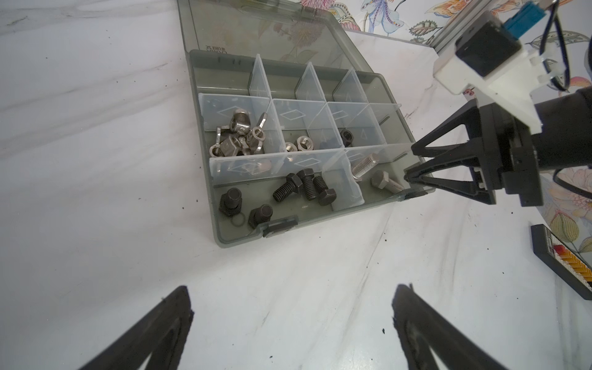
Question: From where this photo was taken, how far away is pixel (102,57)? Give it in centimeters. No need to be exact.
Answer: Depth: 23 centimeters.

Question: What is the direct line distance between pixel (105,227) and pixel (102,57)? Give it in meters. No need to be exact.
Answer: Just about 0.18 meters.

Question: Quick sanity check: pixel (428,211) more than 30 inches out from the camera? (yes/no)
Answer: no

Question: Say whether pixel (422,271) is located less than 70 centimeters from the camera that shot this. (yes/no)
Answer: yes

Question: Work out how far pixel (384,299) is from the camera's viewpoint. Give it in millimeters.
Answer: 251 millimeters, roughly.

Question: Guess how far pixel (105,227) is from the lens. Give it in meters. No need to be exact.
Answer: About 0.18 meters from the camera.

